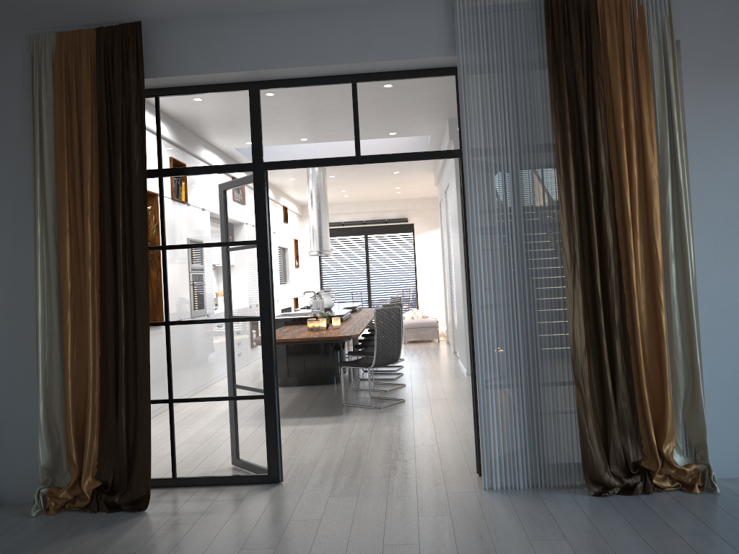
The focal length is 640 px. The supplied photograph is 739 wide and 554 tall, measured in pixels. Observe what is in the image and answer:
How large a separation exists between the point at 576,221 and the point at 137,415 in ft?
9.51

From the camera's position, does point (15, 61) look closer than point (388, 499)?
No

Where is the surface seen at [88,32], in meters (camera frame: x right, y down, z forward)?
(-1.81, -1.47, 4.13)

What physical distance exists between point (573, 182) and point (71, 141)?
3.17 meters

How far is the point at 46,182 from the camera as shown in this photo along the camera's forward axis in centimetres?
410

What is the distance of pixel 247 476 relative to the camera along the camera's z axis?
4.26m

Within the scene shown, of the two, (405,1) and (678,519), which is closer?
(678,519)

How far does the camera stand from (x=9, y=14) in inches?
155

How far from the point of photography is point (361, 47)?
408 centimetres

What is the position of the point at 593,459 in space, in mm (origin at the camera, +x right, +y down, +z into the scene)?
(1290, 1145, 3682)

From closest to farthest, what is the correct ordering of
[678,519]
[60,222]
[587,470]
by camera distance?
[678,519] < [587,470] < [60,222]

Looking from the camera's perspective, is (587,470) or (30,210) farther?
(30,210)

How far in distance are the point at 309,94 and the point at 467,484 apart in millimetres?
2741

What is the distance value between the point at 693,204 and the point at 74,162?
3.89 m

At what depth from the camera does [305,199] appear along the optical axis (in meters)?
15.7

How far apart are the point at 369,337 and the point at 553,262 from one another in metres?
5.72

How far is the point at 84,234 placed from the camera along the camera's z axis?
4.07m

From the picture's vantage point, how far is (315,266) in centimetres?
1691

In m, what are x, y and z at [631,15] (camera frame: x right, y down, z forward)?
(1.62, -1.51, 3.94)

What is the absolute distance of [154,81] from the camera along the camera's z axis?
423cm

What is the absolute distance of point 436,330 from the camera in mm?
12490

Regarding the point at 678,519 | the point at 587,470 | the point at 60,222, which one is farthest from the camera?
the point at 60,222

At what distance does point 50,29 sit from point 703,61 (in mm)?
4175
